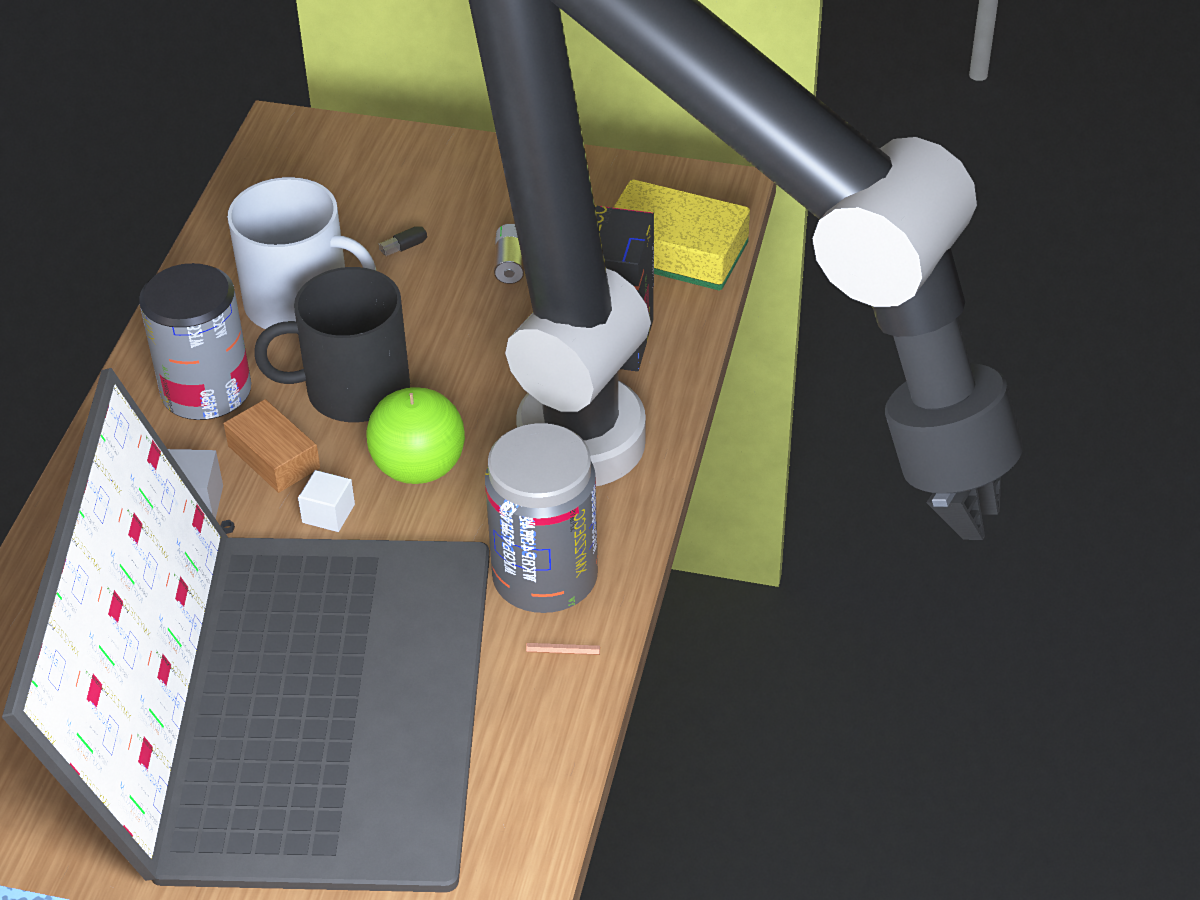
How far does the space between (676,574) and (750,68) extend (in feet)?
4.27

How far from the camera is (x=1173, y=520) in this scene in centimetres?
264.9

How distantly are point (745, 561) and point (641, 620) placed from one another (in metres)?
1.00

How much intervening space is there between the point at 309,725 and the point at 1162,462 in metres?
1.54

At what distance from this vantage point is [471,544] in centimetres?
160.8

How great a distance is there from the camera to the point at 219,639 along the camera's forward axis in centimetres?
154.6

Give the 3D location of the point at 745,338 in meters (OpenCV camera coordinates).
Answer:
(0.157, -0.121, 2.305)

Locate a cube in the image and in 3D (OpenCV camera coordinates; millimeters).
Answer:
(326, 501), at (-207, 39, 1616)

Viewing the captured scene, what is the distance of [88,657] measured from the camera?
1382 millimetres

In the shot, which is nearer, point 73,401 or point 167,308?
point 167,308

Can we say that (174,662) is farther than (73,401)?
No

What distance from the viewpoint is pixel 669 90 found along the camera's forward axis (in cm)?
137.3

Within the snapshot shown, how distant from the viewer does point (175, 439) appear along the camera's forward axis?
5.601 ft

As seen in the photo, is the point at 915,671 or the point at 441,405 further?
the point at 915,671

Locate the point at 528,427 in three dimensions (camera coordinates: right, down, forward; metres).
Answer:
(-0.051, -0.016, 1.529)

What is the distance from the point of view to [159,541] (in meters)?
1.51

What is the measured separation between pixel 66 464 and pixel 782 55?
2.596 feet

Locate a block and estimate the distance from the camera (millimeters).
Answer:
(272, 445), 1663 millimeters

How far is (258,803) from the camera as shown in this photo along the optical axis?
1446mm
